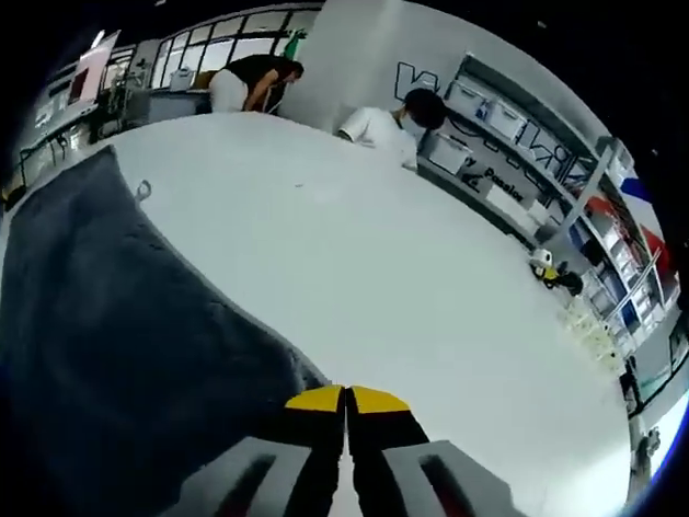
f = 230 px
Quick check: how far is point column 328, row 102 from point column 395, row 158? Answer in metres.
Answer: 1.95
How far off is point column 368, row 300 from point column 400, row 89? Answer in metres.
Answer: 3.06
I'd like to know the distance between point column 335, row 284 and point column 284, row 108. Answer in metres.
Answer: 3.11
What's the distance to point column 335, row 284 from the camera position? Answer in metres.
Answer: 0.23
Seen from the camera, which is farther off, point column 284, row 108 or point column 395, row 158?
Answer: point column 284, row 108
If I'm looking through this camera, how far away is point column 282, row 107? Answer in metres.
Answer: 2.47
